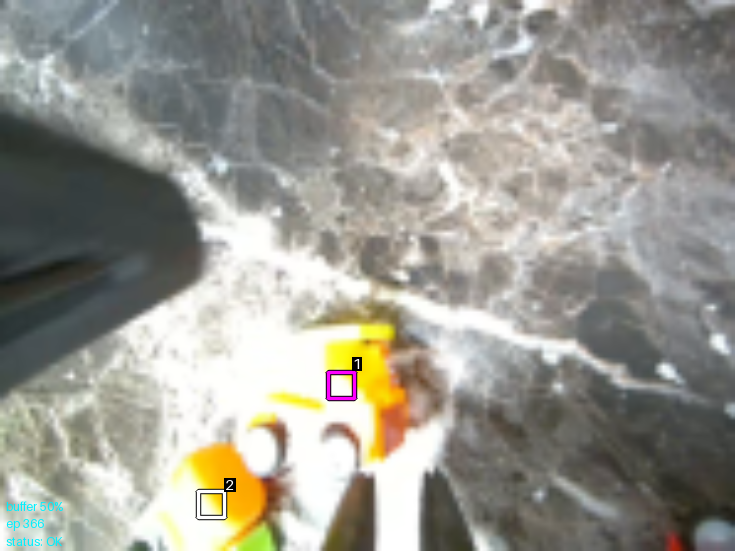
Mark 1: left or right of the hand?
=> Left.
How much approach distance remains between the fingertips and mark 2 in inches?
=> Around 0.6 inches.
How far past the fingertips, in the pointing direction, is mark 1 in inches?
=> Around 0.6 inches.
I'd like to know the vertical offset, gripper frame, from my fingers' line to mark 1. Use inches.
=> 0.6 inches up.
